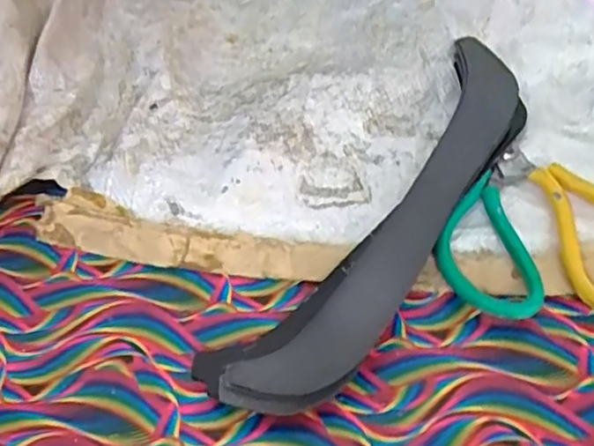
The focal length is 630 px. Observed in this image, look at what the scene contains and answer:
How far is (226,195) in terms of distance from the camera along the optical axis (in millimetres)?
404

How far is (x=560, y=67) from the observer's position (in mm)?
485

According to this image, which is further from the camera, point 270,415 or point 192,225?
point 192,225

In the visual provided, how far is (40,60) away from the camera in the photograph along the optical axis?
488mm

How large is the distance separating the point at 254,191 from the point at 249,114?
72 millimetres

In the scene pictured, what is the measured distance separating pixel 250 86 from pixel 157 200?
0.439 feet

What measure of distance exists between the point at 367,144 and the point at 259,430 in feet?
0.72

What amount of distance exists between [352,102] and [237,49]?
0.431 ft

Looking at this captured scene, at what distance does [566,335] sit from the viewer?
1.124ft

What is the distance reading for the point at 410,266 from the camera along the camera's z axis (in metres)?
0.35

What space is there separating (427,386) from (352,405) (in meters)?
0.04

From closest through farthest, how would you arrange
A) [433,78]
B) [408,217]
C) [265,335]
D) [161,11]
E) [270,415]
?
[270,415]
[265,335]
[408,217]
[433,78]
[161,11]

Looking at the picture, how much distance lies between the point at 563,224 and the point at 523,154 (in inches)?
2.65

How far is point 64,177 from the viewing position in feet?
1.45

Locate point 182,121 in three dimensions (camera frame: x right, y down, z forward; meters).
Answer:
(-0.083, -0.074, 0.463)

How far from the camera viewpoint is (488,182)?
0.41m

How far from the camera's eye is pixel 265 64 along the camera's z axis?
505mm

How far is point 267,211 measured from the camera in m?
0.40

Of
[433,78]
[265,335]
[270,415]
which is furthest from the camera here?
[433,78]

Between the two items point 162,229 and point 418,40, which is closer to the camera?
point 162,229

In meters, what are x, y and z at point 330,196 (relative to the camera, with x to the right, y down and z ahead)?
(0.022, -0.017, 0.414)

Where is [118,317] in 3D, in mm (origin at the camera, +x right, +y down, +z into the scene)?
(-101, 54, 361)

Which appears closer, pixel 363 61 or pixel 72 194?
pixel 72 194
